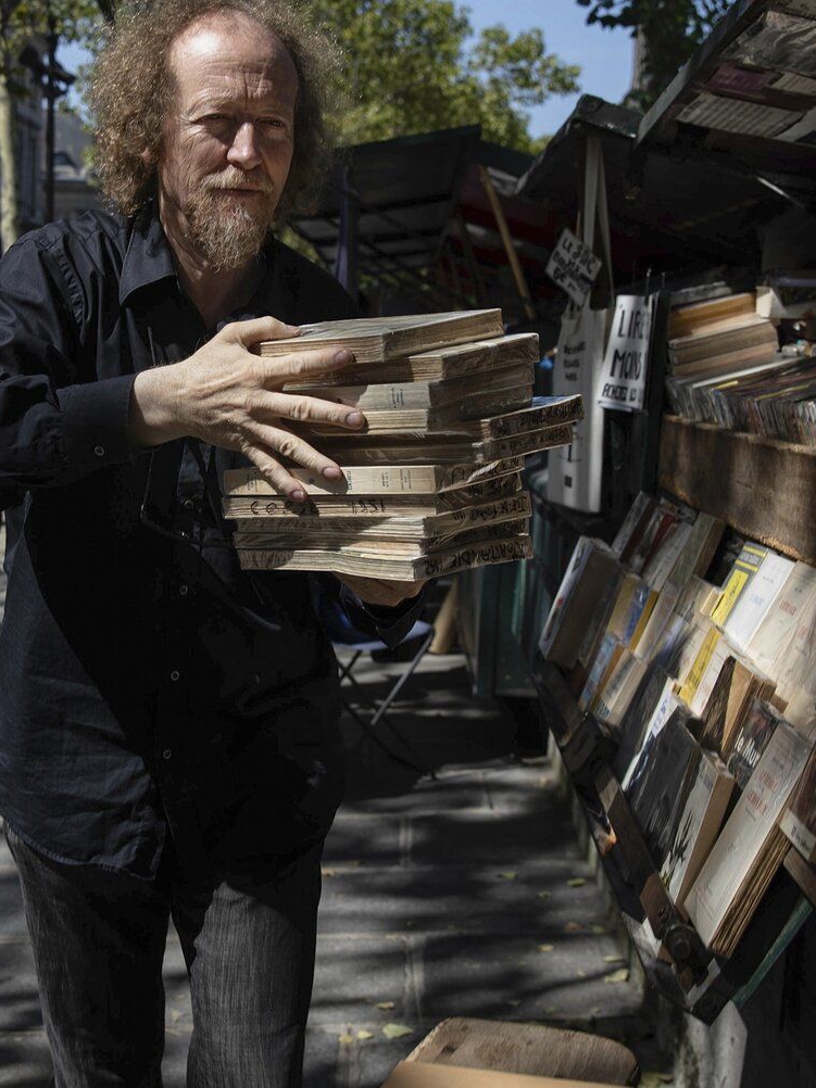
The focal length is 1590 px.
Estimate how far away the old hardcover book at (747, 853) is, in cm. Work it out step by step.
Edge pixels: (807, 740), (701, 940)
Physical span ~ 33.0 cm
Span in the image = sqrt((807 - 701)**2 + (940 - 740)**2) = 226 px
Distance = focal length * physical span / span in the image = 1590 * 33.0 / 226 = 232.2 cm
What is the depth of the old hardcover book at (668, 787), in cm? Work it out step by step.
Edge pixels: (681, 708), (653, 868)
Physical span ~ 28.8 cm
Span in the image = sqrt((681 - 653)**2 + (868 - 708)**2) = 162 px
Distance = focal length * physical span / span in the image = 1590 * 28.8 / 162 = 282.7 cm
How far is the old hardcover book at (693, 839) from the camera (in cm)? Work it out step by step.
Edge pixels: (722, 762), (672, 901)
Physical span ~ 23.4 cm
Span in the image = sqrt((722 - 672)**2 + (901 - 762)**2) = 148 px
Distance = focal length * physical span / span in the image = 1590 * 23.4 / 148 = 251.4 cm
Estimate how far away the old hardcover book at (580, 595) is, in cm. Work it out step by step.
Edge pixels: (604, 544), (555, 666)
Physical span ~ 33.6 cm
Span in the image = sqrt((604 - 555)**2 + (666 - 544)**2) = 131 px
Distance = focal length * physical span / span in the image = 1590 * 33.6 / 131 = 407.8 cm
